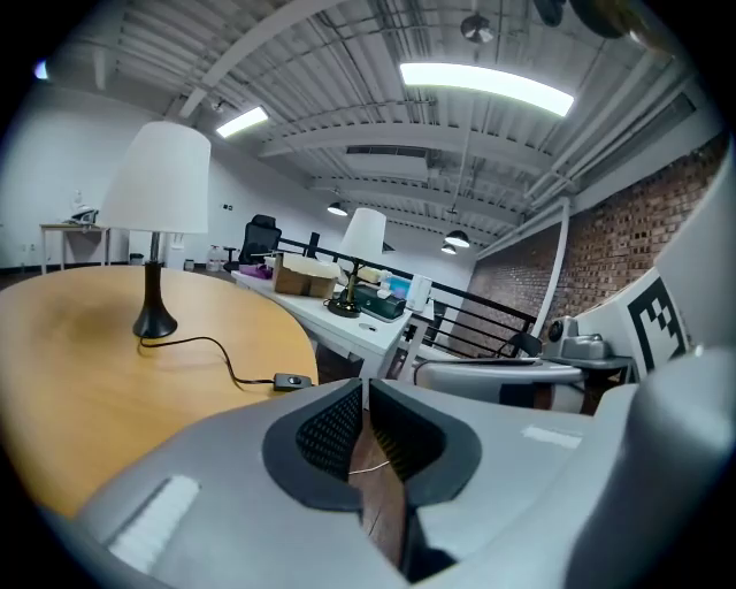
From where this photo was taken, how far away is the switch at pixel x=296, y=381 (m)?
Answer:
0.24 metres.
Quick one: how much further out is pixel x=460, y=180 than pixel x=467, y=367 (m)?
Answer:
1.94 metres.
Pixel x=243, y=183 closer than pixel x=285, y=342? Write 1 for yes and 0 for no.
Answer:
0
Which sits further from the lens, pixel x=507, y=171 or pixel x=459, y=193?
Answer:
Pixel x=459, y=193.
